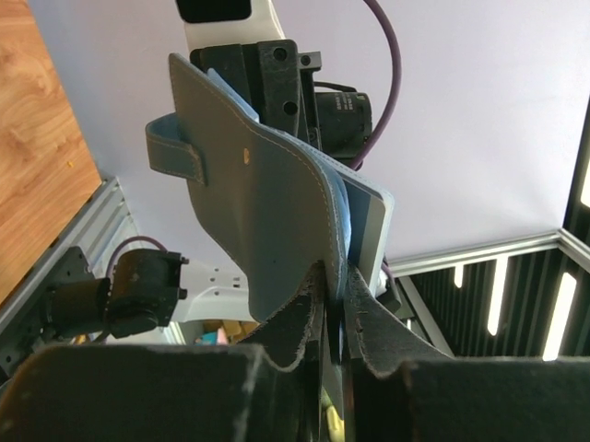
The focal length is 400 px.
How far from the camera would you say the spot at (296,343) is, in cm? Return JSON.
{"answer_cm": 7.8}

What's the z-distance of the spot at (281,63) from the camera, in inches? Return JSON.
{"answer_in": 9.0}

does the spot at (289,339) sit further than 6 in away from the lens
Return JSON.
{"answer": false}

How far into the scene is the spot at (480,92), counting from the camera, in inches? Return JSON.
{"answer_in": 28.0}

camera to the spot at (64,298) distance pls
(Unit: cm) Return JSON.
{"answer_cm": 47.2}

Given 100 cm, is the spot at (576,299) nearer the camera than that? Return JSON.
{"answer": false}

